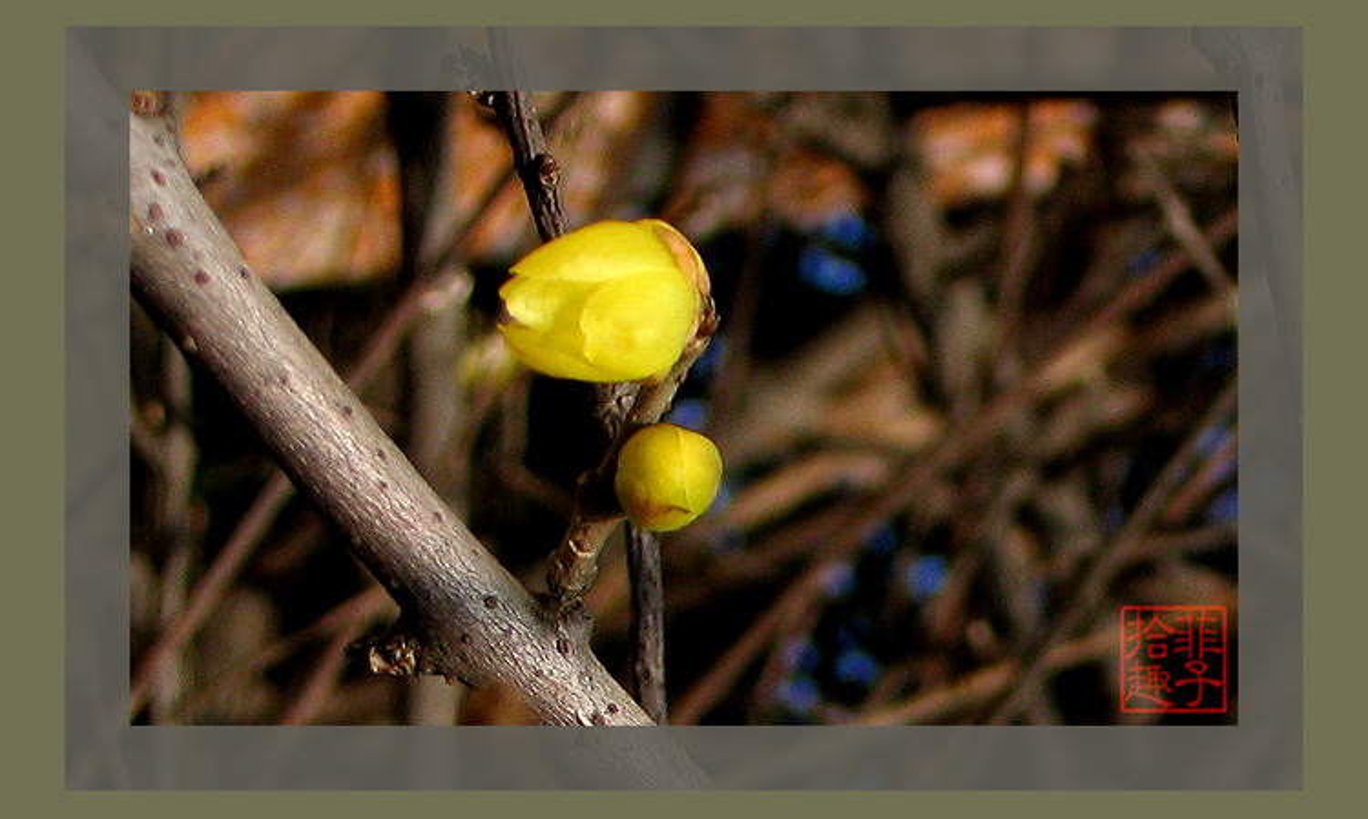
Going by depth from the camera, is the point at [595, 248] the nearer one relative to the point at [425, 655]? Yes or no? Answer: Yes
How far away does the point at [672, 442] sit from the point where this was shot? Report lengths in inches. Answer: 6.0 in from the camera.
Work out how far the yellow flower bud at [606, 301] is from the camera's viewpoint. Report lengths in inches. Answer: 5.7 in from the camera.
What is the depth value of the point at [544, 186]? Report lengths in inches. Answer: 6.7 in or so.
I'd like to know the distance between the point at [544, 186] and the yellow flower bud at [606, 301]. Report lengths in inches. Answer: Roughly 1.1 in.
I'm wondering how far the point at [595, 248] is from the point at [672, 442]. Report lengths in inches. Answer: The distance is about 0.6 in.
